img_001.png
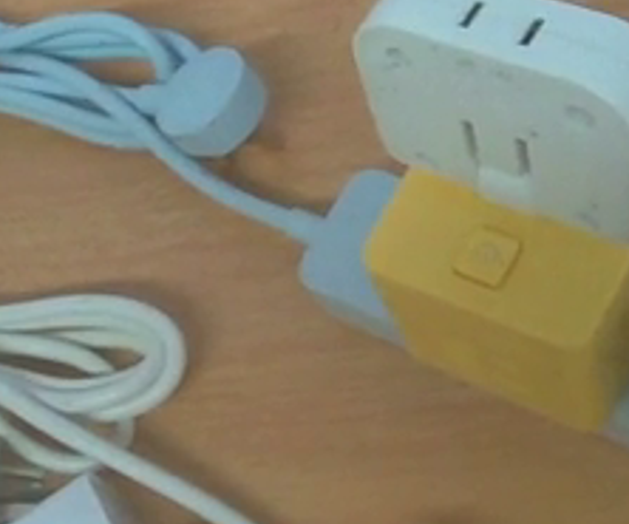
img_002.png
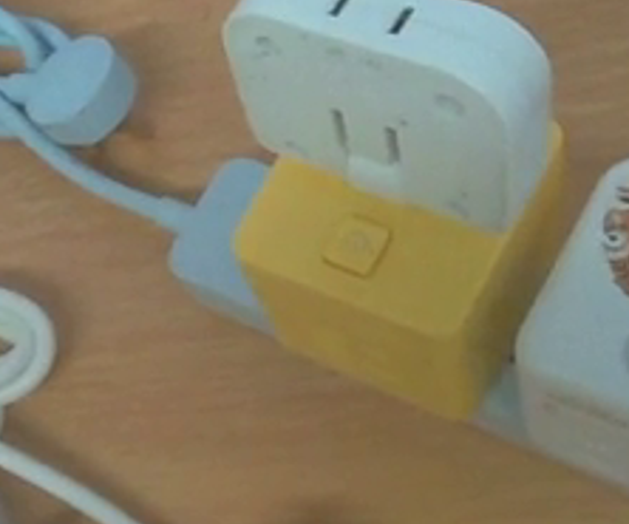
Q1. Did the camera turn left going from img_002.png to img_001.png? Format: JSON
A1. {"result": "yes"}

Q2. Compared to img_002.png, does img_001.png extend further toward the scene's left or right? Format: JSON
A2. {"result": "left"}

